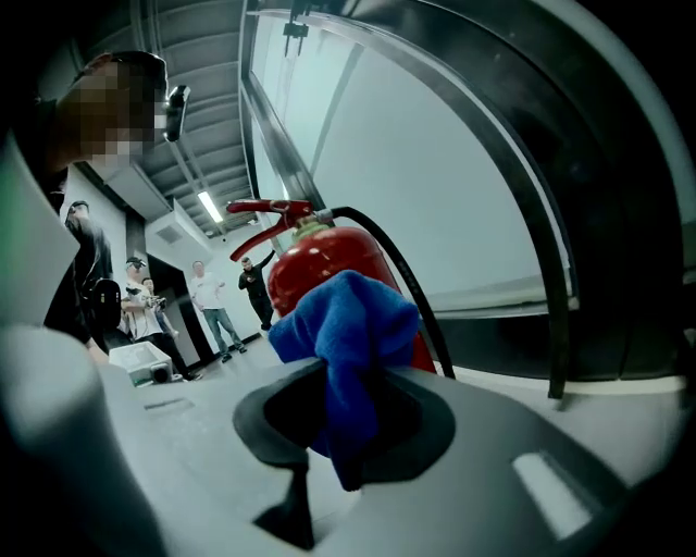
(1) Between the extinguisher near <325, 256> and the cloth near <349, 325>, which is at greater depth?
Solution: The extinguisher
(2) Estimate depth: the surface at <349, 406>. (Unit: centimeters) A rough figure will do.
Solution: 8 centimeters
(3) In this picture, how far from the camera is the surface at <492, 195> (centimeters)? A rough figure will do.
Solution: 20 centimeters
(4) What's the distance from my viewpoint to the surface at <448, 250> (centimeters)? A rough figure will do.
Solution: 31 centimeters
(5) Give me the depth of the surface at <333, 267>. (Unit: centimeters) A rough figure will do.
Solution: 13 centimeters
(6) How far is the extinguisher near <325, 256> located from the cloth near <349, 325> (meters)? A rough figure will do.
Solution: 0.06 meters
